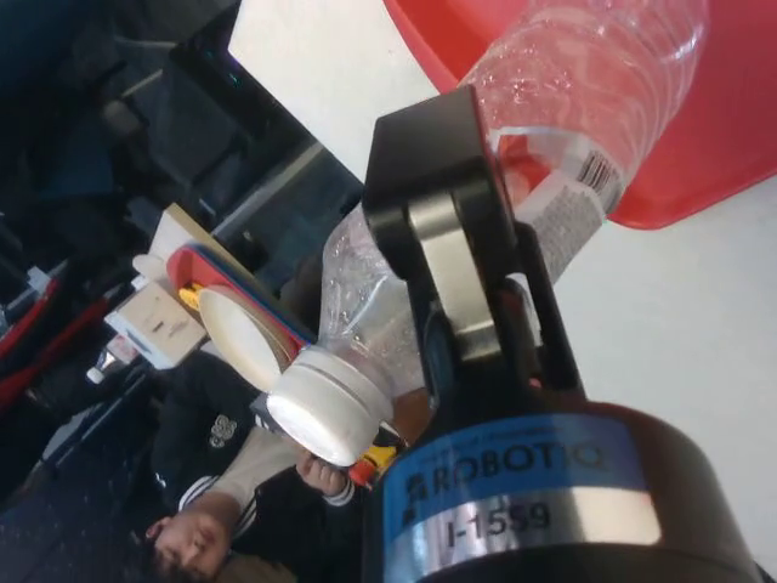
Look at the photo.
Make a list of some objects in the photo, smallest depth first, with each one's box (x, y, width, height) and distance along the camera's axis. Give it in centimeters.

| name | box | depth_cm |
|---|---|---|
| red plastic tray | [385, 0, 392, 230] | 40.9 |
| red plastic tray | [166, 245, 145, 111] | 128.5 |
| white bowl | [198, 285, 98, 107] | 129.9 |
| white box | [104, 282, 102, 88] | 137.7 |
| small bottle | [86, 335, 52, 50] | 155.4 |

